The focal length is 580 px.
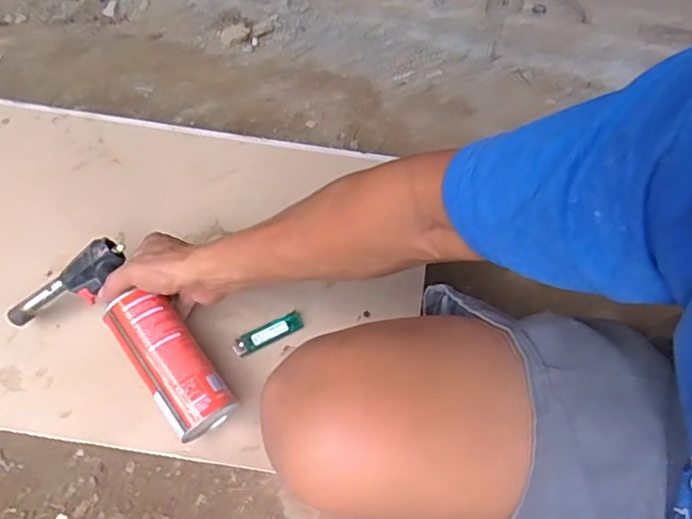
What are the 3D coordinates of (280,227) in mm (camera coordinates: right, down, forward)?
(-55, -27, 489)

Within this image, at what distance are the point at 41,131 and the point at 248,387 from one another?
1.567 ft

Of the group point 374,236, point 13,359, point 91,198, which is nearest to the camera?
point 374,236

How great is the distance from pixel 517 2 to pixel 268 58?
20.80 inches

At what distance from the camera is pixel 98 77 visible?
1.18 metres

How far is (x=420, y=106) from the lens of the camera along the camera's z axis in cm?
115.0

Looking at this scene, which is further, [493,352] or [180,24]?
[180,24]

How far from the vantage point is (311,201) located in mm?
465

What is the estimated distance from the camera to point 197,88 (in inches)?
46.21

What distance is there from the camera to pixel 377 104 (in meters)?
1.15

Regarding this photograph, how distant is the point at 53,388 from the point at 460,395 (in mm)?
504

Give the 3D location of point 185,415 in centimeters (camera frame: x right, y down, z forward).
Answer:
(-15.8, 15.5, 57.8)

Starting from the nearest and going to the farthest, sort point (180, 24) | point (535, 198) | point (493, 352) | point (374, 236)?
point (535, 198), point (493, 352), point (374, 236), point (180, 24)

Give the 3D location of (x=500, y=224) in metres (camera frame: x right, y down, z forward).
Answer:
(0.094, -0.021, 0.347)

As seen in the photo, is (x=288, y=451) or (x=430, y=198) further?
(x=430, y=198)

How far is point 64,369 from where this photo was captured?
2.159 ft

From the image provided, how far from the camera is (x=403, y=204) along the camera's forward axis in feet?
1.35

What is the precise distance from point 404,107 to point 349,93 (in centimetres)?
11.2

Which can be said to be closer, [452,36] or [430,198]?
[430,198]

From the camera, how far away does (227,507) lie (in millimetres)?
797

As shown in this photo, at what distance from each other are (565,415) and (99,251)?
0.50 metres

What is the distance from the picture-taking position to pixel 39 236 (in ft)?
2.45

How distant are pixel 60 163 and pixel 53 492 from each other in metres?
0.45
